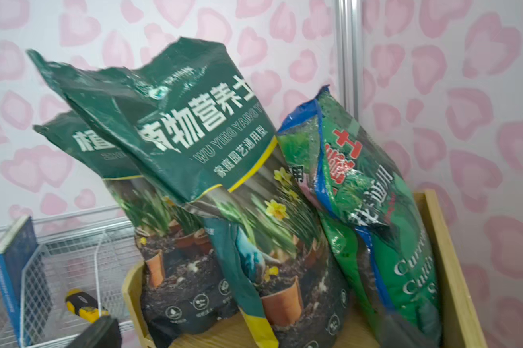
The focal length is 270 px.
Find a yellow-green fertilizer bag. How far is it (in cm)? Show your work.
Location: (347, 175)
Opposite edges: (330, 241), (413, 199)
Span in pixels = √((413 - 330)² + (241 - 199)²) = 93 px
Physical span ≈ 8.8 cm
Depth = focal length · physical span / span in pixels = 270 · 8.8 / 93 = 25.5 cm
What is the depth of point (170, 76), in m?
0.273
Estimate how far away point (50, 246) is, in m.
0.486
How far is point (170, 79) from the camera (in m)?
0.270
